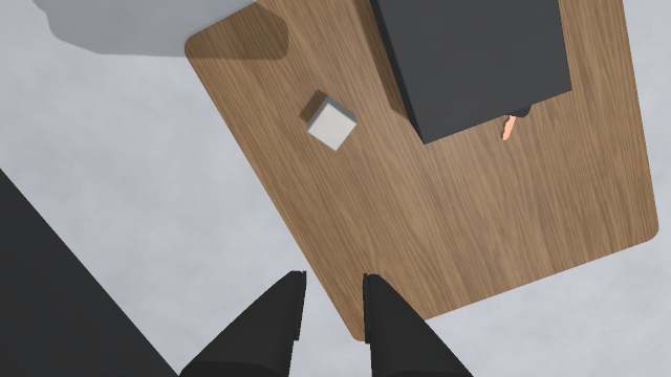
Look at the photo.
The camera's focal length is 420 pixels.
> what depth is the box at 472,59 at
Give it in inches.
Roughly 12.0 in.
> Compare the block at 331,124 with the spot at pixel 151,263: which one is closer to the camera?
It's the block at 331,124.
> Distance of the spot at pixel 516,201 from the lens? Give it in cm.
Looks like 43.2 cm.
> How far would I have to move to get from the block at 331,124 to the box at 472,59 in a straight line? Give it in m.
Estimated: 0.125 m.
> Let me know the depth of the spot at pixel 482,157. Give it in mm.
412 mm or so.
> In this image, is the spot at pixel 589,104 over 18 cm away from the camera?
yes
